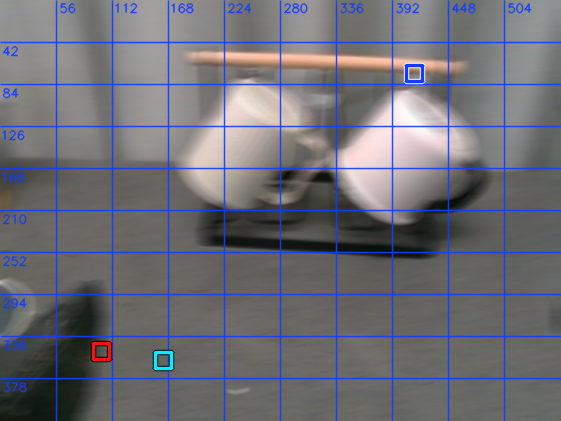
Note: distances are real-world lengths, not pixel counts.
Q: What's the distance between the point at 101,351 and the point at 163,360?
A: 2.0 inches
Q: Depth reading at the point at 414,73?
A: 19.8 inches
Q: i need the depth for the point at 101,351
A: 17.7 inches
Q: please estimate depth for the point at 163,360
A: 17.5 inches
